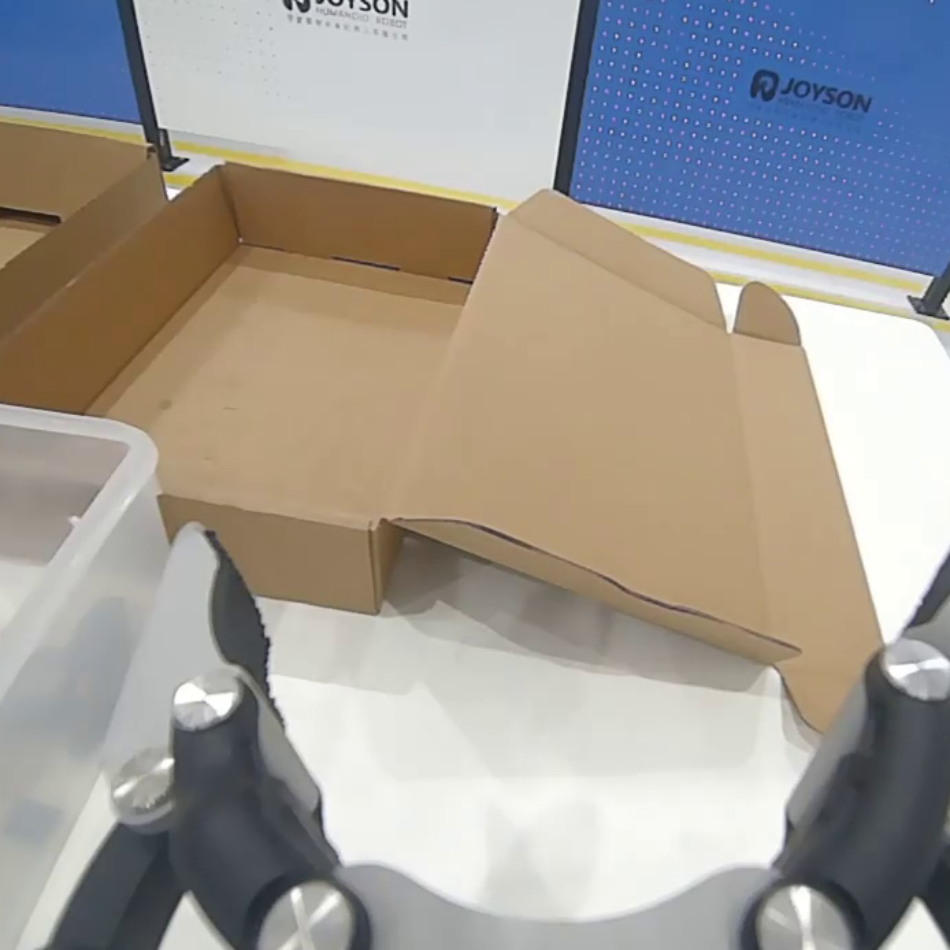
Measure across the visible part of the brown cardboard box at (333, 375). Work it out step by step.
Actual span ≈ 48.1 cm
Edges: (45, 306), (842, 497)
Span in the image = sqrt((842 - 45)^2 + (497 - 306)^2) = 820 px
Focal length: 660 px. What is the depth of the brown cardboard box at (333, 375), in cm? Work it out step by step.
Distance = focal length * actual span / span in the image = 660 * 48.1 / 820 = 38.7 cm
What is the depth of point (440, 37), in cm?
206.6
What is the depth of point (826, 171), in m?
2.237
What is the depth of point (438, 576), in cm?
33.8
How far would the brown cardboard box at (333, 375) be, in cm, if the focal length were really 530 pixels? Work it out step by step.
Distance = focal length * actual span / span in the image = 530 * 48.1 / 820 = 31.1 cm
